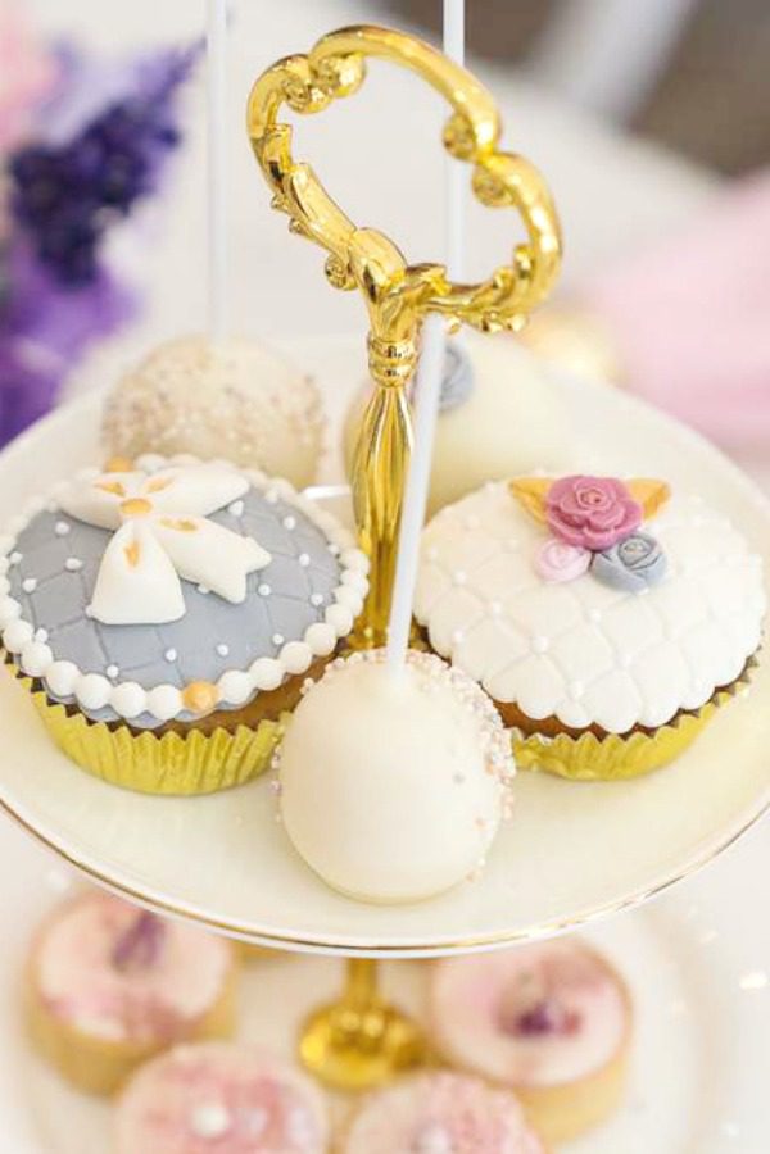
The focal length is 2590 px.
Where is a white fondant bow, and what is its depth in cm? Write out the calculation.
Position in the image: (163, 541)
Edge pixels: (71, 516), (256, 541)
Apparent span = sqrt((256 - 71)^2 + (541 - 516)^2) = 187 px
Physical span: about 3.4 cm
Depth = focal length * physical span / apparent span = 2590 * 3.4 / 187 = 47.1 cm
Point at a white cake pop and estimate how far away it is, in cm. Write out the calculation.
Position in the image: (394, 776)
Edge pixels: (386, 902), (410, 650)
Apparent span = sqrt((410 - 386)^2 + (902 - 650)^2) = 253 px
Physical span: about 4.4 cm
Depth = focal length * physical span / apparent span = 2590 * 4.4 / 253 = 45.0 cm
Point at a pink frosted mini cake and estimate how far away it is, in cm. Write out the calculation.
Position in the image: (122, 987)
Edge pixels: (27, 1000), (235, 972)
Apparent span = sqrt((235 - 27)^2 + (1000 - 972)^2) = 210 px
Physical span: about 5.0 cm
Depth = focal length * physical span / apparent span = 2590 * 5.0 / 210 = 61.7 cm
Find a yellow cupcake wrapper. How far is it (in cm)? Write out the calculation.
Position in the image: (161, 754)
Edge pixels: (50, 734), (268, 764)
Apparent span = sqrt((268 - 50)^2 + (764 - 734)^2) = 220 px
Physical span: about 4.1 cm
Depth = focal length * physical span / apparent span = 2590 * 4.1 / 220 = 48.3 cm
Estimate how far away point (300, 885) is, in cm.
47.1
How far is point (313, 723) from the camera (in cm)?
45.7
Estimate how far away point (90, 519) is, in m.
0.486
